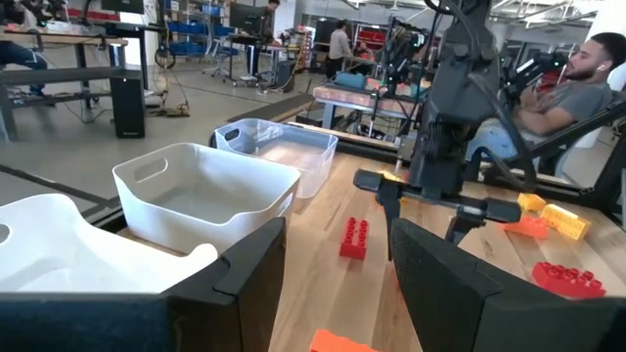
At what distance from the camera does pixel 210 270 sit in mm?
68

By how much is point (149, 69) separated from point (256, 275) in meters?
4.957

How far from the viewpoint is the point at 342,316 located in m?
0.309

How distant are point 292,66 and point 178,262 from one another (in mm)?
4686

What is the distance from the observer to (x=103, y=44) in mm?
3212

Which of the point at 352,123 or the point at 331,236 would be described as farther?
the point at 352,123

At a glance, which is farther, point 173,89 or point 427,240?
point 173,89

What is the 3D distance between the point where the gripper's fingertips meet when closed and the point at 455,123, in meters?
0.245

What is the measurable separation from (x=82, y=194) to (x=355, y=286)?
2327 mm

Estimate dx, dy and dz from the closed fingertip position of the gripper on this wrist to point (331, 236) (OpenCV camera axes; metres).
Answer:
(0.012, 0.059, 0.327)

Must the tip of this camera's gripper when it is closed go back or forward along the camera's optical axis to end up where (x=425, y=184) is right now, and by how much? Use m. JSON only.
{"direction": "forward", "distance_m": 0.242}

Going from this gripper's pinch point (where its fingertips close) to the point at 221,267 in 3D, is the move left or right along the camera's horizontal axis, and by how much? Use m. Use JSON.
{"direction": "left", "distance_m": 0.031}

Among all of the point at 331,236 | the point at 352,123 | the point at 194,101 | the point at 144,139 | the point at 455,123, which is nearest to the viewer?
the point at 455,123

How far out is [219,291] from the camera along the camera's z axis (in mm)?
59

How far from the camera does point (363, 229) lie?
0.417 m

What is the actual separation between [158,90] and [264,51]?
1.641 meters

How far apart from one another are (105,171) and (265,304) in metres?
2.805

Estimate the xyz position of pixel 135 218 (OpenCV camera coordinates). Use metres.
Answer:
(-0.204, 0.045, 0.357)

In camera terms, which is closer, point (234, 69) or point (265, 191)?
point (265, 191)

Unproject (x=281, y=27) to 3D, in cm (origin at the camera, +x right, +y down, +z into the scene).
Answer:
(-49.3, -218.7, 455.8)

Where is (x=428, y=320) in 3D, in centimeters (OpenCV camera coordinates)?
(3.0, 3.7, 8.2)

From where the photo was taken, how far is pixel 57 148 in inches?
105.32

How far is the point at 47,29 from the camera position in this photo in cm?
278.8

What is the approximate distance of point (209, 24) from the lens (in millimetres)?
4595

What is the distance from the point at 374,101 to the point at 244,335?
175.8 cm

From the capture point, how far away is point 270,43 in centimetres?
466.5

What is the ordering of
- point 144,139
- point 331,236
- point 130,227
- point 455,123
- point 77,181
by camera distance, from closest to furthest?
point 455,123 < point 130,227 < point 331,236 < point 77,181 < point 144,139
